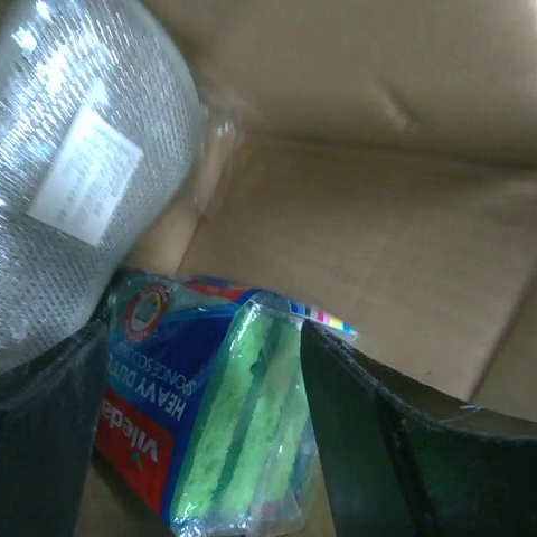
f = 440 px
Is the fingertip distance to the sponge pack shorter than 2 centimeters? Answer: No
